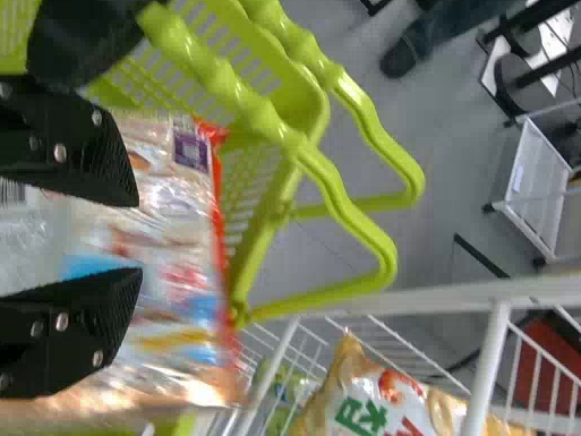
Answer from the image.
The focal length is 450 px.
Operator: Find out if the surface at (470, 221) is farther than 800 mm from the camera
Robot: Yes
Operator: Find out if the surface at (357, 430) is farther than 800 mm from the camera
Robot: No
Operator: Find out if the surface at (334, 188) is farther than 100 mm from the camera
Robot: Yes
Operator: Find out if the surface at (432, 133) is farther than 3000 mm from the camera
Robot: No
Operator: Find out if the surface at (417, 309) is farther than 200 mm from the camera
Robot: Yes
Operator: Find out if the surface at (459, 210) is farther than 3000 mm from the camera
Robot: No
